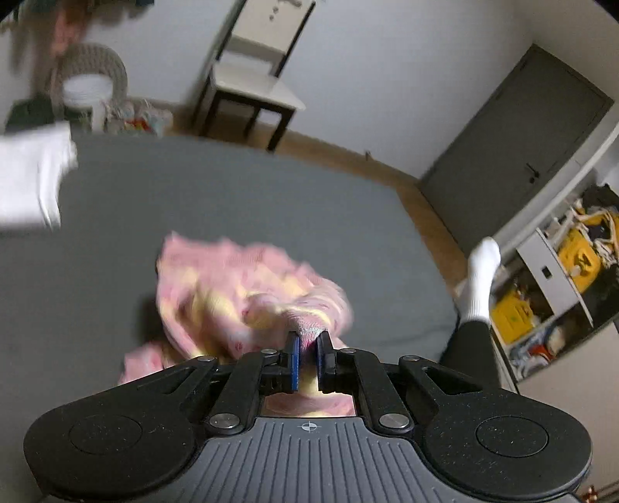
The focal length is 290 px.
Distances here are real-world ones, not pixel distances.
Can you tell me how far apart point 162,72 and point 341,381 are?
5.387 ft

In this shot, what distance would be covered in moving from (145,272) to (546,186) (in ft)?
7.237

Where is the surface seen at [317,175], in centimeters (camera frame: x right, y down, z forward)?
(1.0, -20.6, 62.0)

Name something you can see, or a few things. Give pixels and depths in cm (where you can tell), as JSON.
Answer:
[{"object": "pink garment", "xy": [240, 293]}, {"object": "grey bed", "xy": [231, 193], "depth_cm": 43.7}]

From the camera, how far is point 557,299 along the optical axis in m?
1.195

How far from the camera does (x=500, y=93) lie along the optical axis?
68.97 inches

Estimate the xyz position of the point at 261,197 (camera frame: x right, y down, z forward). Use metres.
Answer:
(-0.086, -0.119, 0.470)

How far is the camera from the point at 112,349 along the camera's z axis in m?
0.217

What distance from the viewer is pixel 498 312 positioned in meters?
1.511

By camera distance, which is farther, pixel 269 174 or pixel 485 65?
pixel 485 65

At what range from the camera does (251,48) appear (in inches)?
45.01

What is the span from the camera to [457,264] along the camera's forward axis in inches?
74.86

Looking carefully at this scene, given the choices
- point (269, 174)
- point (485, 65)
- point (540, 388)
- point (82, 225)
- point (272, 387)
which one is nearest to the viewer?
point (272, 387)

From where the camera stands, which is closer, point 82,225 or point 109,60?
point 82,225

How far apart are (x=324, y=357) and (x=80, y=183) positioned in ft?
1.293

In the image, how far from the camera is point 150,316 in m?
0.258

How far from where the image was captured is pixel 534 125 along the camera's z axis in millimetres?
1562

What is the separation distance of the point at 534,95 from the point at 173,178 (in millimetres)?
2598
